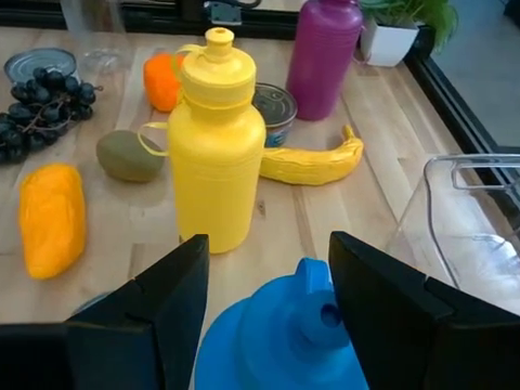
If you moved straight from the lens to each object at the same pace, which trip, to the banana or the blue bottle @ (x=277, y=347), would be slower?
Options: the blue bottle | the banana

the banana

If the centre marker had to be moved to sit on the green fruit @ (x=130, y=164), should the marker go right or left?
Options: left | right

left

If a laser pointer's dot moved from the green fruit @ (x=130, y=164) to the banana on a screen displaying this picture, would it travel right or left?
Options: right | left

right

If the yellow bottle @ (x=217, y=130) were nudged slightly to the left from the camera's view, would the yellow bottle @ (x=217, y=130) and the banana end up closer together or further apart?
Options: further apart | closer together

further apart

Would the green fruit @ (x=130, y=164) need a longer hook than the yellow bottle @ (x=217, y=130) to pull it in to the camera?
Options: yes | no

yes

